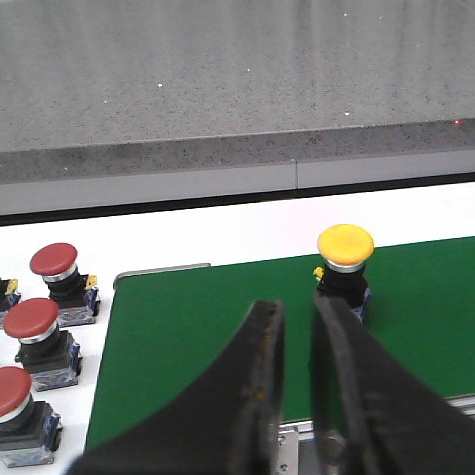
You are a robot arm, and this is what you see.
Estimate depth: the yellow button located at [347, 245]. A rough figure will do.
13 inches
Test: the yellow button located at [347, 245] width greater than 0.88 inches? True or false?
true
